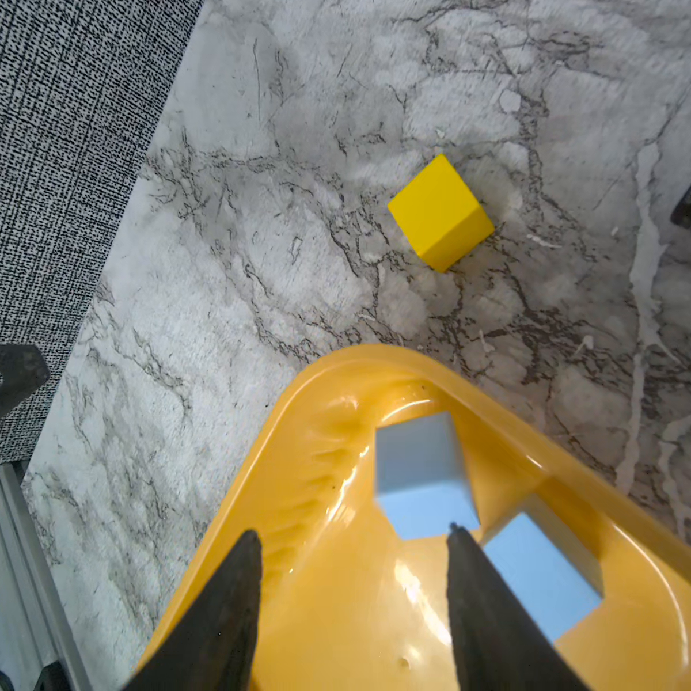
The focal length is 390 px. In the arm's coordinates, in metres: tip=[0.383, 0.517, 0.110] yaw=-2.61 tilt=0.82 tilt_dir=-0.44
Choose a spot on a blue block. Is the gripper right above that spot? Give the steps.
Blue block: pixel (424, 495)
Going straight down, the gripper lands at: (429, 513)
Offset right in the image ≈ 0.002 m
Offset up in the image ≈ 0.007 m
Image right, in the arm's axes = (cos(yaw), sin(yaw)) = (cos(-2.61), sin(-2.61)) = (-0.862, -0.507)
Image up, in the arm's axes = (-sin(yaw), cos(yaw)) = (0.507, -0.862)
Move = offset right · image right + offset up · image up = 0.002 · (-0.862, -0.507) + 0.007 · (0.507, -0.862) = (0.002, -0.007) m
New position = tip + move = (0.383, 0.517) + (0.002, -0.007) = (0.385, 0.510) m
Length of the move = √(0.002² + (-0.007)²) = 0.007 m
Lined up (within 0.02 m)? 0.007 < 0.02, so yes
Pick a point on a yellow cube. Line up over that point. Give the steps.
Yellow cube: pixel (439, 214)
Going straight down, the gripper lands at: (429, 513)
Offset right in the image ≈ 0.004 m
Offset up in the image ≈ 0.109 m
Image right, in the arm's axes = (cos(yaw), sin(yaw)) = (cos(-2.61), sin(-2.61)) = (-0.862, -0.507)
Image up, in the arm's axes = (-sin(yaw), cos(yaw)) = (0.507, -0.862)
Move = offset right · image right + offset up · image up = 0.004 · (-0.862, -0.507) + 0.109 · (0.507, -0.862) = (0.052, -0.096) m
New position = tip + move = (0.383, 0.517) + (0.052, -0.096) = (0.435, 0.421) m
Length of the move = √(0.052² + (-0.096)²) = 0.109 m
Already lined up (within 0.02 m)? 0.109 ≥ 0.02, so no
